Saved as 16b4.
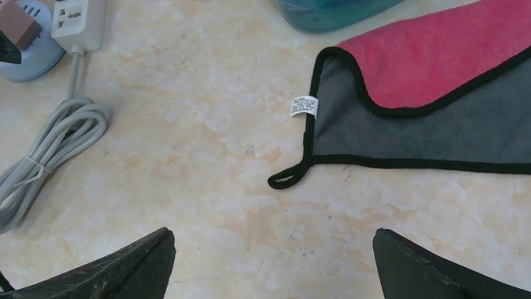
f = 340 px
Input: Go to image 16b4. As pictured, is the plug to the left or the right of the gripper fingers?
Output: left
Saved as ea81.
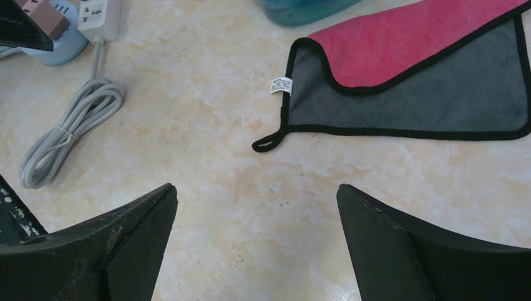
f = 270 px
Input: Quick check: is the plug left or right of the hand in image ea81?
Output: left
